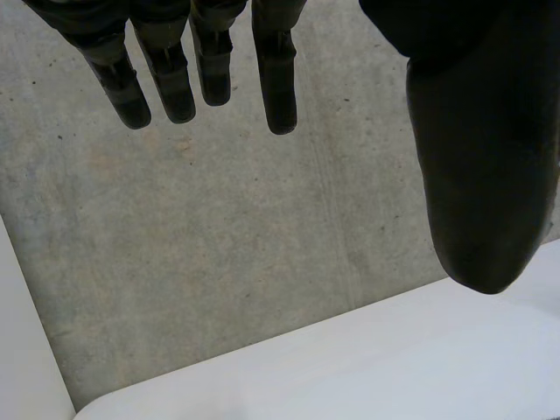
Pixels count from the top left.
Is the spot at pixel 297,283 less than 13 inches from the camera? (yes/no) No.
What is the depth value of the spot at pixel 245,151? Answer in a sentence. Measured from the camera, the spot at pixel 245,151 is 25.4 inches away.
Guess how far the spot at pixel 399,79 is from the lens. Answer in a sentence. Judging by eye, the spot at pixel 399,79 is 27.3 inches from the camera.
Tell me how far into the scene the spot at pixel 277,228 sits, measured from the camera. Answer in a sentence. The distance from the camera to the spot at pixel 277,228 is 26.6 inches.
Estimate depth: the spot at pixel 139,273. Answer in a sentence. The camera sees the spot at pixel 139,273 at a depth of 24.8 inches.
The spot at pixel 24,132 is how far from the camera? Answer in a sentence. In camera coordinates, the spot at pixel 24,132 has a depth of 22.2 inches.
14 inches — is the spot at pixel 107,148 closer than that to the camera? (yes/no) No.
